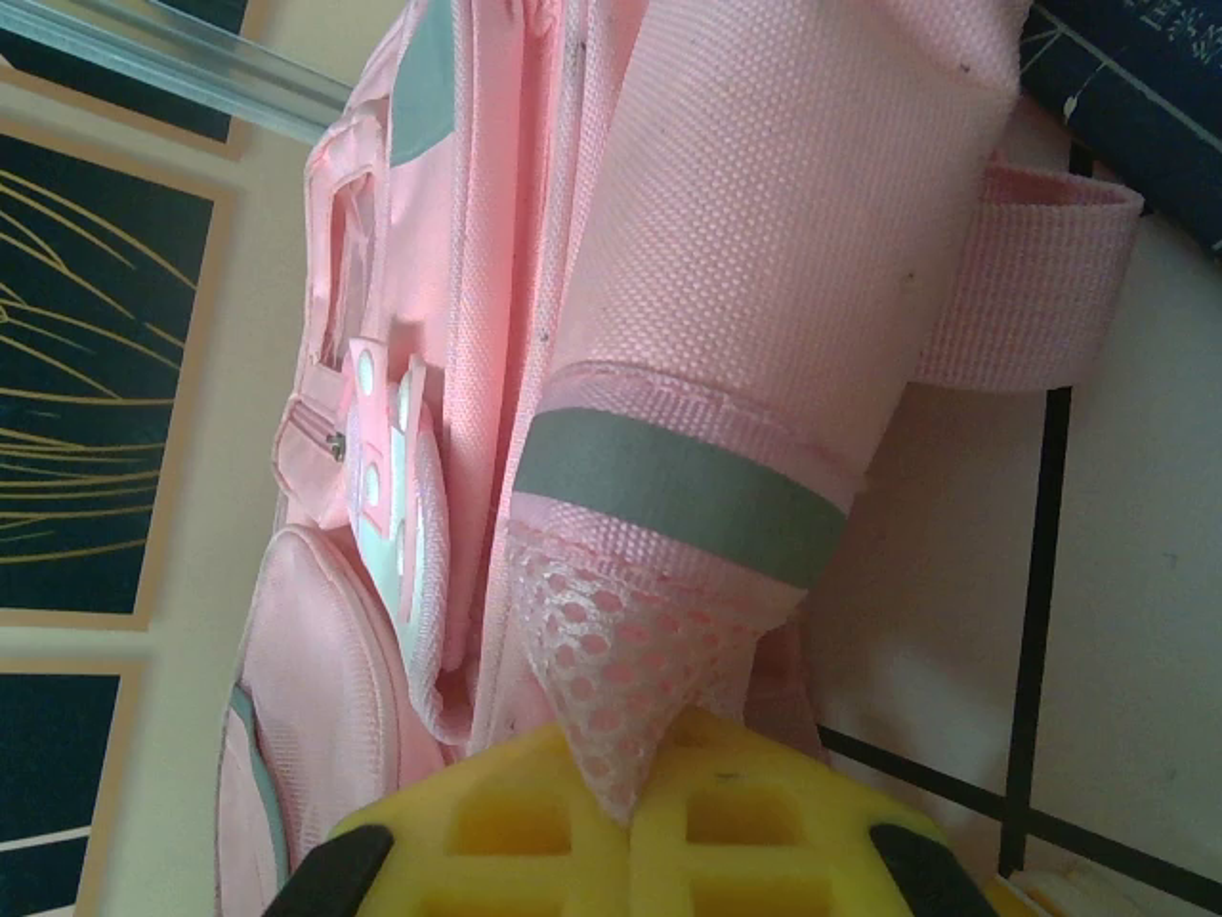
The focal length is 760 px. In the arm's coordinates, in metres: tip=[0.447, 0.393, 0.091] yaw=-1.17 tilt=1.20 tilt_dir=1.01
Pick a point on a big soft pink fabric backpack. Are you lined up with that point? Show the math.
Big soft pink fabric backpack: pixel (646, 253)
Going straight down, the gripper lands at: (969, 750)
Error right in the picture ≈ 0.034 m (as if seen from straight overhead; perspective puts the point's pixel left of the landing spot)
Error up in the picture ≈ 0.043 m
Picture right, in the arm's axes = (cos(yaw), sin(yaw)) = (cos(-1.17), sin(-1.17)) = (0.390, -0.921)
Picture up, in the arm's axes = (-sin(yaw), cos(yaw)) = (0.921, 0.390)
Move = error right × picture right + error up × picture up = 0.034 × (0.390, -0.921) + 0.043 × (0.921, 0.390) = (0.053, -0.015) m
New position = tip + move = (0.447, 0.393) + (0.053, -0.015) = (0.500, 0.378) m
Distance to move = √(0.053² + (-0.015)²) = 0.055 m
Lined up (within 0.02 m)? 0.055 ≥ 0.02, so no
